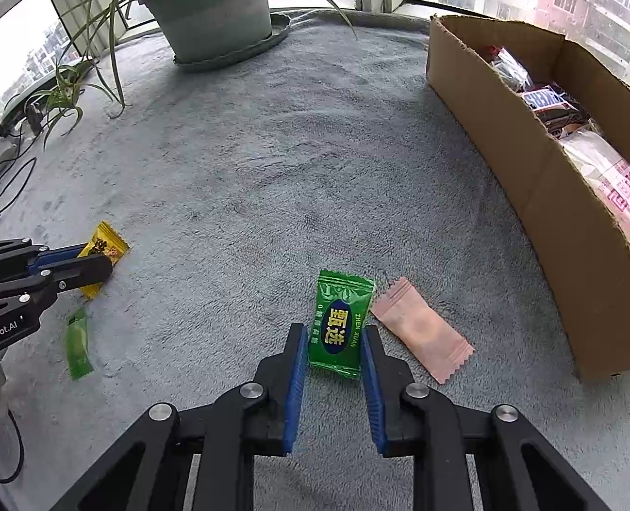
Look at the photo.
[request] Which object lies further away from the lens, pixel <529, 213> or pixel <186, 257>?
[reply] Pixel <186, 257>
[request] Which object lies further away from the lens, pixel <541, 77> or the green candy at <340, 320>?
[reply] Pixel <541, 77>
[request] Which object lies further away from the lens, pixel <202, 315> or pixel <253, 421>?
[reply] Pixel <202, 315>
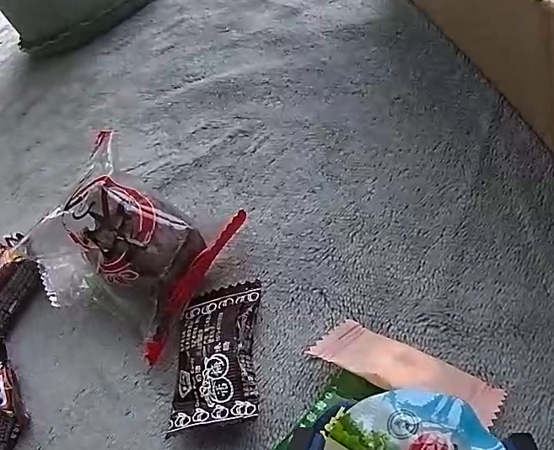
[request] Which object lies further away from the lens, pixel <298, 248> or pixel <479, 439>?
[reply] Pixel <298, 248>
[request] Which object lies further away from the lens, pixel <338, 445> or pixel <333, 238>?
[reply] Pixel <333, 238>
